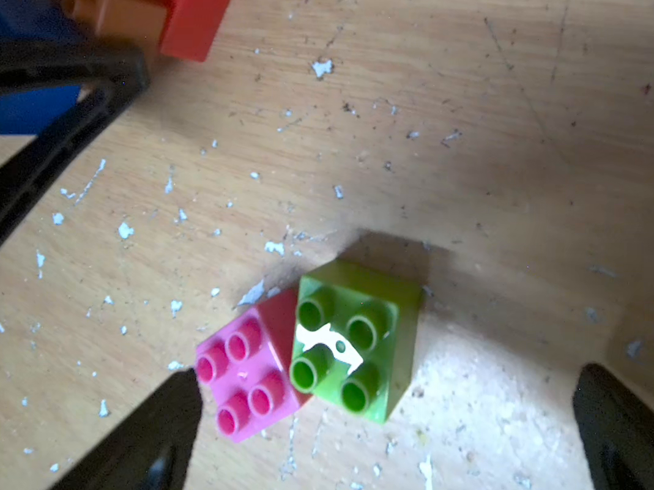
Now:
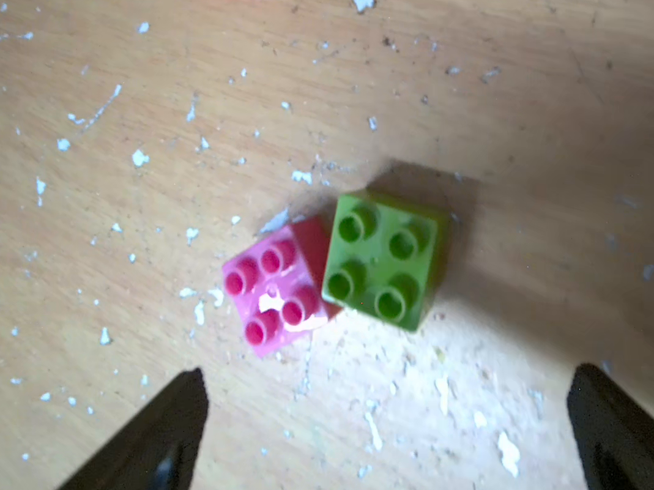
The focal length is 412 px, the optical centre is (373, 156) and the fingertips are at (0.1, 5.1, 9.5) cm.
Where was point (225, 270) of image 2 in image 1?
[197, 354]
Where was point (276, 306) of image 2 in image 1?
[245, 394]
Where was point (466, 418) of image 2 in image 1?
out of view
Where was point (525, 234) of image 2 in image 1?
[499, 306]
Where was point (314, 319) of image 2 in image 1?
[283, 407]
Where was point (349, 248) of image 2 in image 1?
[309, 335]
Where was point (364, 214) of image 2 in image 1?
[323, 299]
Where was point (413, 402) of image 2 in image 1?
[398, 485]
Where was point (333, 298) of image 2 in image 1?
[299, 387]
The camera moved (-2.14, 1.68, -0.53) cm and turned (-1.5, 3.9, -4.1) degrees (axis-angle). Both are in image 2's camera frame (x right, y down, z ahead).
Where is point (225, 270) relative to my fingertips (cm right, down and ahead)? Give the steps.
In image 1: (197, 354)
Lens distortion: small
Without the rotation = (197, 354) rotated by (1.5, -3.9, 4.1) degrees = (151, 333)
Parallax in x = 151 - 225 = -74 px
Pixels from centre = 151 - 373 = -222 px
Depth = (focal length * move right - pixels from centre * move ahead) / parallax = (412 * (-2.14) - (-222) * (-0.53)) / (-74) = (-881.68 - 117.66) / (-74) = -999.34 / (-74) = 13.5 cm
Right of the camera: about -4.9 cm
Down from the camera: about 3.5 cm
Offset = (right, down, depth) - fingertips = (-4.9, 3.5, 13.5) - (0.1, 5.1, 9.5) = (-5.0, -1.6, 4.0) cm
Between the fingers? no
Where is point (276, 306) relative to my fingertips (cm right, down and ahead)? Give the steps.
In image 1: (245, 394)
Lens distortion: small
Without the rotation = (245, 394) rotated by (1.5, -3.9, 4.1) degrees = (199, 375)
Parallax in x = 199 - 276 = -77 px
Pixels from centre = 199 - 373 = -174 px
Depth = (focal length * move right - pixels from centre * move ahead) / parallax = (412 * (-2.14) - (-174) * (-0.53)) / (-77) = (-881.68 - 92.22) / (-77) = -973.9 / (-77) = 12.6 cm
Right of the camera: about -3.0 cm
Down from the camera: about 4.3 cm
Offset = (right, down, depth) - fingertips = (-3.0, 4.3, 12.6) - (0.1, 5.1, 9.5) = (-3.1, -0.8, 3.1) cm
Between the fingers? no
